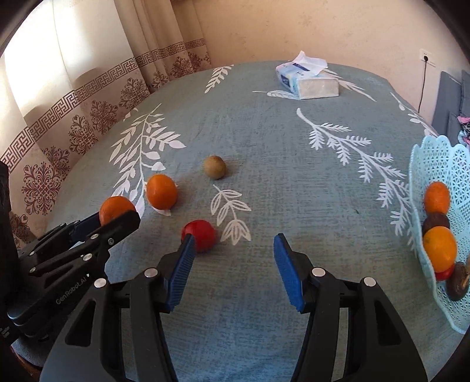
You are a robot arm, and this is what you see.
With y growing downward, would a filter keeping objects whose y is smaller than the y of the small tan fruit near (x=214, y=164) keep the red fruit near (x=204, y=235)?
no
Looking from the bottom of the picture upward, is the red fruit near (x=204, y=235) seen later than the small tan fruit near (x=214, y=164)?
no
